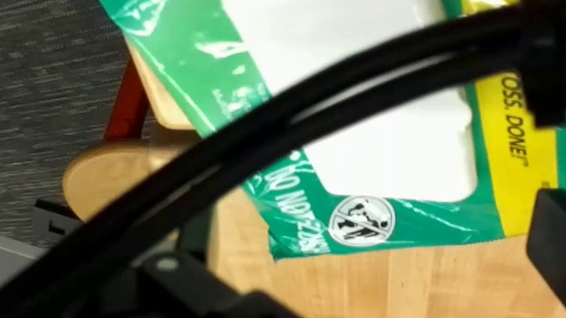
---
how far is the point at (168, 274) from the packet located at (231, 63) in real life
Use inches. About 3.9 inches, straight-line.
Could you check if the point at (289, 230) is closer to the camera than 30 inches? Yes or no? yes
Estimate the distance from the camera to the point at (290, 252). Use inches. 11.0 inches or so.
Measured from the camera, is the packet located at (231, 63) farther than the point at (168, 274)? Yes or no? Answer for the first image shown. yes
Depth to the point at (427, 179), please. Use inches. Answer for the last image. 8.3 inches or so.
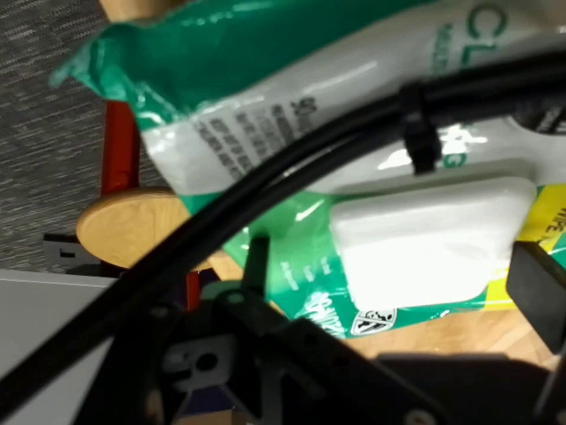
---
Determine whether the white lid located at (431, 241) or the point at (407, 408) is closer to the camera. Pretty sure it's the point at (407, 408).
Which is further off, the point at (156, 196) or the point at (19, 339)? The point at (19, 339) is further away.
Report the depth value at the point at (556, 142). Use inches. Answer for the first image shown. Its depth is about 7.5 inches.
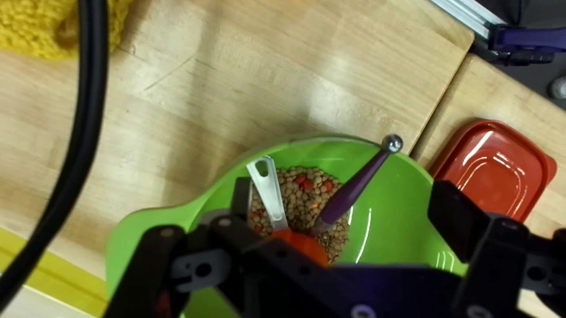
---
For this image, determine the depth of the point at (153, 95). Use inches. Roughly 9.6 inches from the viewpoint.
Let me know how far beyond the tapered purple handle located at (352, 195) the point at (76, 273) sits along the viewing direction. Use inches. Estimated 1.9 inches.
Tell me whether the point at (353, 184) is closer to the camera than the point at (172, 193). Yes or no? yes
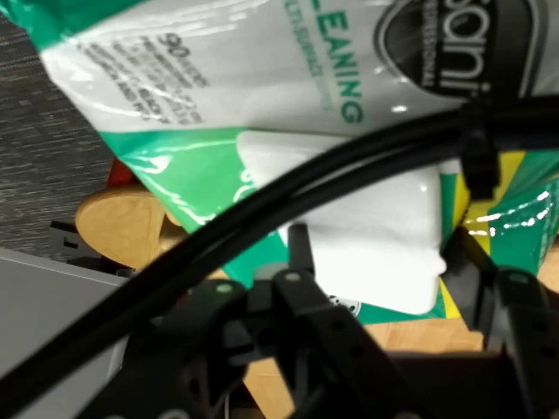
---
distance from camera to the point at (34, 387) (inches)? That's 4.3 inches.
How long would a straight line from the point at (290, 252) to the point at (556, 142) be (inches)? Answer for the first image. That's roughly 5.3 inches.
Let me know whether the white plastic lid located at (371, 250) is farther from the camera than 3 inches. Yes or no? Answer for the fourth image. yes
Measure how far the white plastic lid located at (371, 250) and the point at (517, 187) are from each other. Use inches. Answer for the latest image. It's about 2.0 inches.
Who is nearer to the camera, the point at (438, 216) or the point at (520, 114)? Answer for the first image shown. The nearer one is the point at (520, 114).
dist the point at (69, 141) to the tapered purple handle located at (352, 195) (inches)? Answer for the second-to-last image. My estimate is 8.2 inches.
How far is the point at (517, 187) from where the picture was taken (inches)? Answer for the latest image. Somewhere near 5.2 inches.
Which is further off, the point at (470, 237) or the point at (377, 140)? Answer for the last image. It's the point at (470, 237).
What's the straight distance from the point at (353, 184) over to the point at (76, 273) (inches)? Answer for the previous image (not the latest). Looks like 9.1 inches.
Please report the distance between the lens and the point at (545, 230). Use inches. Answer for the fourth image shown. It's roughly 6.0 inches from the lens.
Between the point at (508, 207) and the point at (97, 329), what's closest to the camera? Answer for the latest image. The point at (97, 329) is nearer the lens.
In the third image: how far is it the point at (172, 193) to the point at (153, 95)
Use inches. Approximately 3.1 inches.
